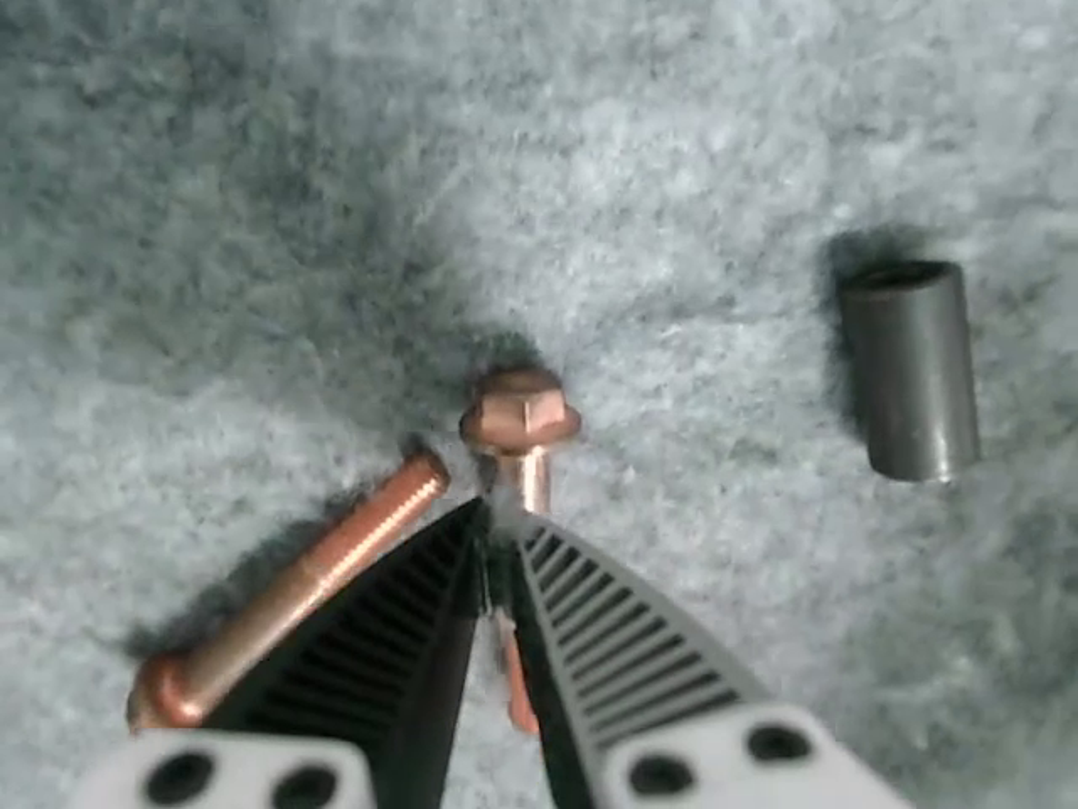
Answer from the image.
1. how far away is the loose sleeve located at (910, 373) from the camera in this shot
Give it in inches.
Looks like 4.8 inches.
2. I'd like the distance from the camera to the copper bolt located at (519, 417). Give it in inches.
Its depth is about 4.9 inches.
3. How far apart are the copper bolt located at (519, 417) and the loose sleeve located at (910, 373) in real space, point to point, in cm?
~6.3 centimeters
